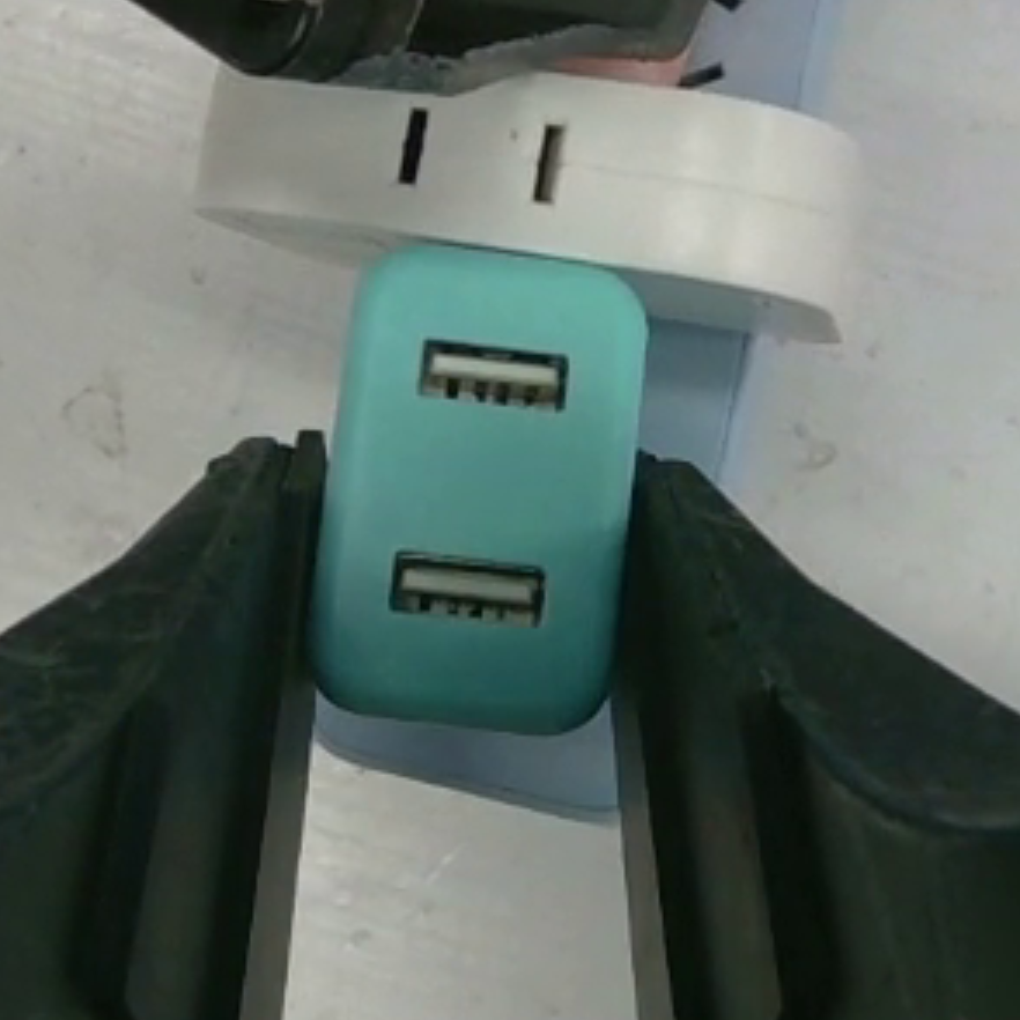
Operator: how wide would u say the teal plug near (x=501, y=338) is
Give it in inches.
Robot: about 1.0 inches
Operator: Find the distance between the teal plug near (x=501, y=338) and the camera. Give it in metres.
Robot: about 0.128 metres
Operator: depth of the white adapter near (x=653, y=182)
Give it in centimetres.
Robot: about 13.9 centimetres
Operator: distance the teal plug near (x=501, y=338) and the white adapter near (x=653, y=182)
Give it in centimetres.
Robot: about 2.2 centimetres
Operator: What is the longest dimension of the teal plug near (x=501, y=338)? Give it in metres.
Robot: about 0.040 metres
